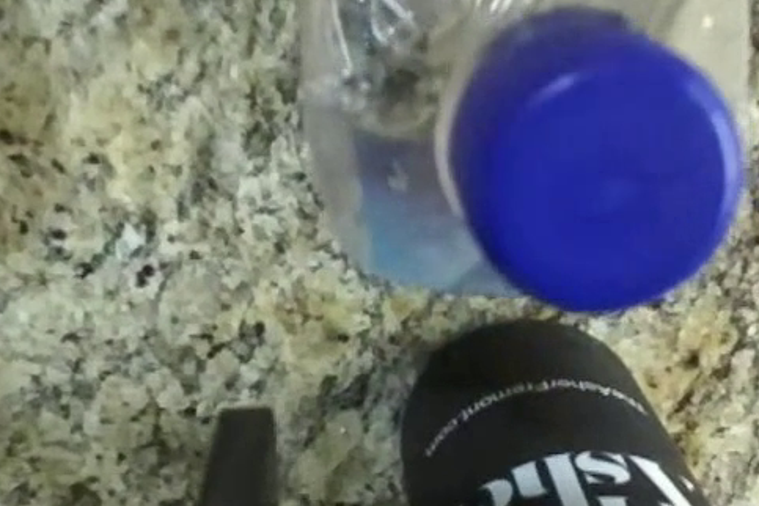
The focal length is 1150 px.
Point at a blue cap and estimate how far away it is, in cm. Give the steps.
Location: (593, 129)
Opposite edges: (466, 84), (714, 248)
Size in the image = √((714 − 466)² + (248 − 84)²) = 297 px
Physical size ≈ 3.2 cm
Depth = focal length × physical size ÷ size in the image = 1150 × 3.2 ÷ 297 = 12.4 cm
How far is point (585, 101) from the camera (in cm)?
11.5
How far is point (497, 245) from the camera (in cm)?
12.2
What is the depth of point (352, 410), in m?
0.33
